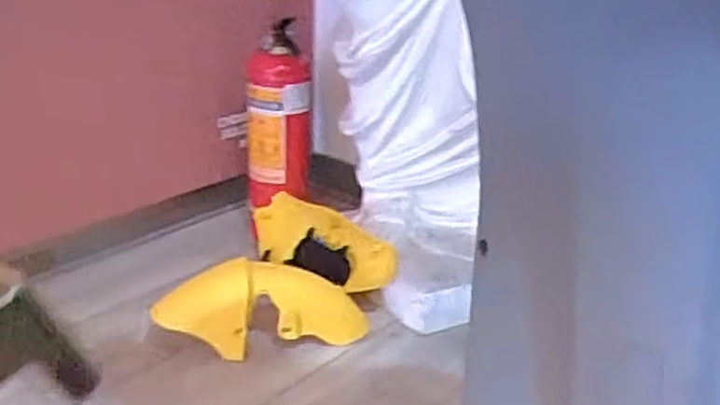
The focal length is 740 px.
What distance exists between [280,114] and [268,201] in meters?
0.189

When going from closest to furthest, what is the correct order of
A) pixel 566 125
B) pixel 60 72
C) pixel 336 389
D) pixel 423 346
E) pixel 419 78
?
pixel 566 125, pixel 336 389, pixel 423 346, pixel 419 78, pixel 60 72

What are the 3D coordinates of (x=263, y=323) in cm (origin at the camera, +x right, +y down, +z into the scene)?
(-15.4, 19.3, 118.1)

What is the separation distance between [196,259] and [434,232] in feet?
1.645

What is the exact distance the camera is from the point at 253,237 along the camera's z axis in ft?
5.120

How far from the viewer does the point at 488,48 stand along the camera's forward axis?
0.478 metres

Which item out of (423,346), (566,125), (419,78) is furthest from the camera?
(419,78)

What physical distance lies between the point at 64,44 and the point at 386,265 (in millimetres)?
854

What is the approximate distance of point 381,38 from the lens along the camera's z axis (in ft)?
4.211

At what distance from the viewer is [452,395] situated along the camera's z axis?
1119 mm

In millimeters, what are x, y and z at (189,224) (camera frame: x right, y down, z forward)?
(-350, 45, 1523)

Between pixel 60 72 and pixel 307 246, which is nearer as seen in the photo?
pixel 307 246

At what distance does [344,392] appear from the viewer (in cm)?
110.3

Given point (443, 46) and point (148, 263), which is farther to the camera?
point (148, 263)

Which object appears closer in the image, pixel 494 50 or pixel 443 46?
pixel 494 50

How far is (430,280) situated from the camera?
127.6cm

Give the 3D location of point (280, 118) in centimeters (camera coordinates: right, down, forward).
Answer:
(-15.4, -16.1, 142.9)

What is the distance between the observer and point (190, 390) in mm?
1112

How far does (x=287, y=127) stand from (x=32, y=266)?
0.548 meters

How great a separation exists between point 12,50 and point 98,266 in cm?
49.9

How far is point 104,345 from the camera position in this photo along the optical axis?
1.166 m

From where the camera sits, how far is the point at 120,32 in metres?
1.589

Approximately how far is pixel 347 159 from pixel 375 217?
275 millimetres
